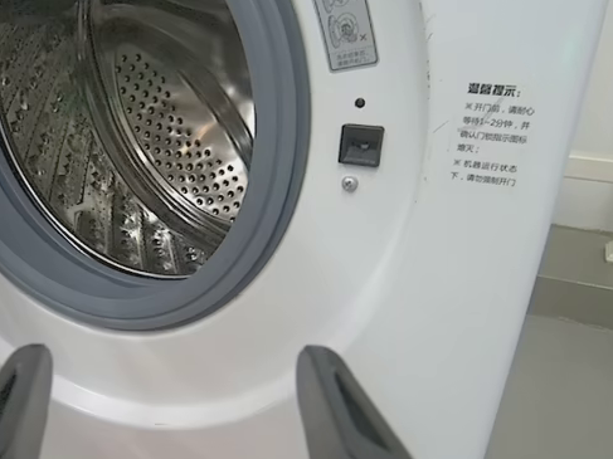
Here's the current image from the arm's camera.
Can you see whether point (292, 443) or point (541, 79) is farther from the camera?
Point (292, 443).
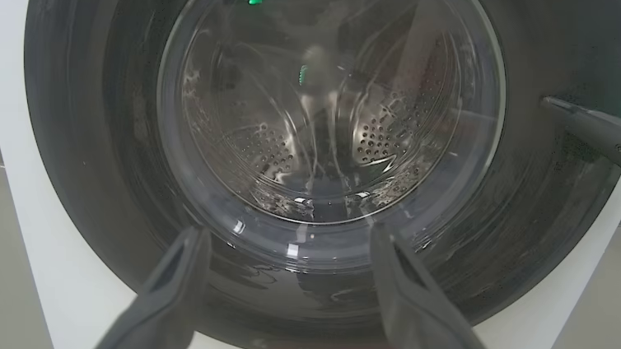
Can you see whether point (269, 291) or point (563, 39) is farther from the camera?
Point (269, 291).
